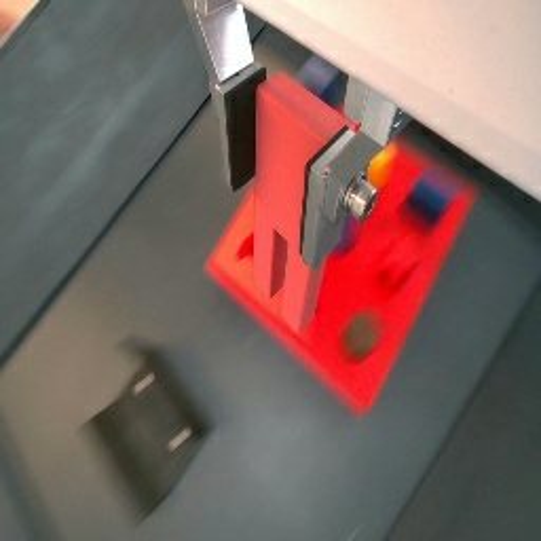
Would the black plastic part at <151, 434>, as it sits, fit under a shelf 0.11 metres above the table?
Yes
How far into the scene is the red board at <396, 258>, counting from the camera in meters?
0.333
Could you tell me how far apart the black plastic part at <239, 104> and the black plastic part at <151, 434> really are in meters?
0.390
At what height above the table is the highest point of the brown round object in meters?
0.100
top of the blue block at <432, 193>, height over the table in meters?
0.099
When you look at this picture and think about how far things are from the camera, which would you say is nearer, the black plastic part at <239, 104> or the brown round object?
black plastic part
